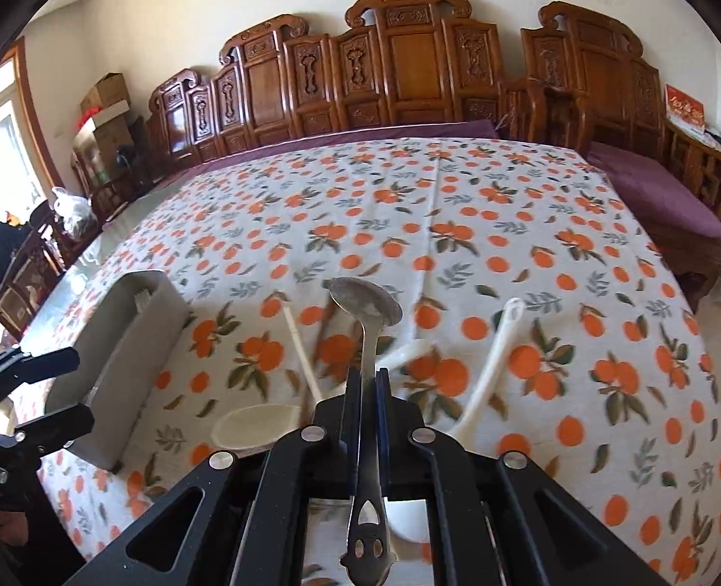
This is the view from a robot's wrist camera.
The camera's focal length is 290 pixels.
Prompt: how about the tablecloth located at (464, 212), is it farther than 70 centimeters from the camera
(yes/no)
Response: no

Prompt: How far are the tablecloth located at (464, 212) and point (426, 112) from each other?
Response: 95.4 centimeters

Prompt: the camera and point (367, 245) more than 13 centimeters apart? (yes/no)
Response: yes

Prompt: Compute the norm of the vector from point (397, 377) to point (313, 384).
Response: 5.8 centimeters

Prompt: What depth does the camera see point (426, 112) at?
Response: 100.7 centimeters

